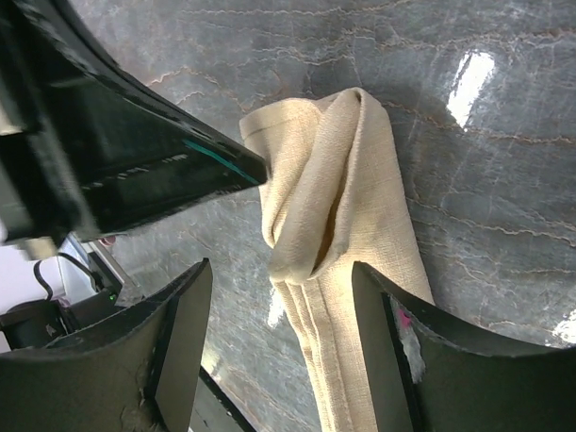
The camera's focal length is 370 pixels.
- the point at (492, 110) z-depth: 135 mm.
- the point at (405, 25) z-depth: 148 mm.
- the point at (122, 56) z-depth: 317 mm.
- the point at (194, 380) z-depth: 119 mm.
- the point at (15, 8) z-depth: 119 mm.
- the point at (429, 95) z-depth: 149 mm.
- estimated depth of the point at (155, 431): 84 mm.
